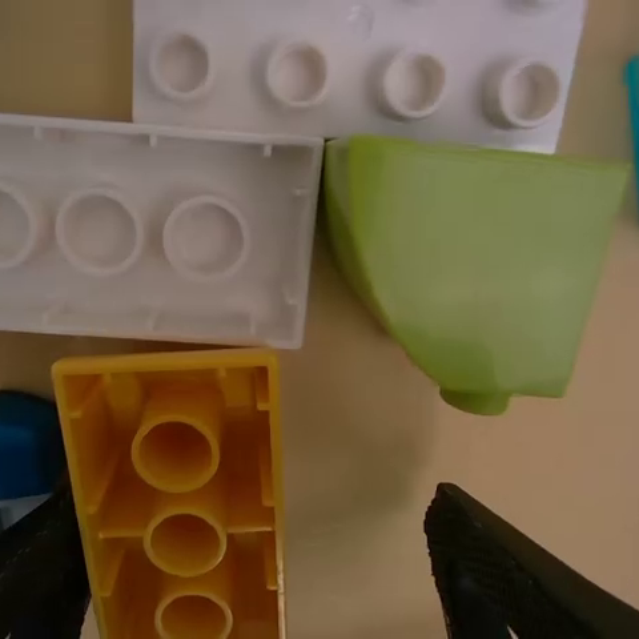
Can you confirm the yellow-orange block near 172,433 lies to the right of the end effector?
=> no
